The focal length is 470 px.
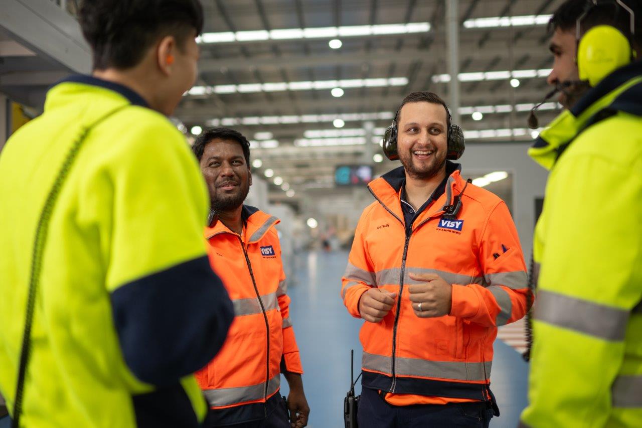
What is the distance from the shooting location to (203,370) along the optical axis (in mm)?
1829

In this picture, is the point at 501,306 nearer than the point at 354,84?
Yes

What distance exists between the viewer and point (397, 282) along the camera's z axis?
189 centimetres

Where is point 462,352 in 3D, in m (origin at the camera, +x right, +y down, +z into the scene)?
(0.54, 0.53, 1.79)

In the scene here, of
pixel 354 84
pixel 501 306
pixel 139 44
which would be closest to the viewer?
pixel 139 44

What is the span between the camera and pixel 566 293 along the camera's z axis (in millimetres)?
888

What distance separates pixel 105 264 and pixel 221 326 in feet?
0.73

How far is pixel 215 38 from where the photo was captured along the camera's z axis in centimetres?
1055

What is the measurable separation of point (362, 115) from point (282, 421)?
16231 mm

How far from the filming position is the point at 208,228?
1.97m

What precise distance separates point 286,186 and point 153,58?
3643cm

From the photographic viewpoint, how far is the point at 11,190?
837 mm

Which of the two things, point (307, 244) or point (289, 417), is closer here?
point (289, 417)

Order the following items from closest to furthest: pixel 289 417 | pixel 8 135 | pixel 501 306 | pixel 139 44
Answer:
pixel 139 44
pixel 501 306
pixel 289 417
pixel 8 135

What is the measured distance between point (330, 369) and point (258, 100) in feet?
41.4

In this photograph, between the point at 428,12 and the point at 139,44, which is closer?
the point at 139,44

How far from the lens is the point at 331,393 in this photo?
4.75m

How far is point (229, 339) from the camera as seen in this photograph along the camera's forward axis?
1845 millimetres

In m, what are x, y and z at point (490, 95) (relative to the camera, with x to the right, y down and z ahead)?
(5.41, -3.77, 14.96)

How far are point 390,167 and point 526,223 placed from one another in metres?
4.82

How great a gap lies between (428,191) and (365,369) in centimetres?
80

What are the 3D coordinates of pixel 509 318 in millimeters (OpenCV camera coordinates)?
(727, 404, 1808)

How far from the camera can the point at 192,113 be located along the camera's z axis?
653 inches
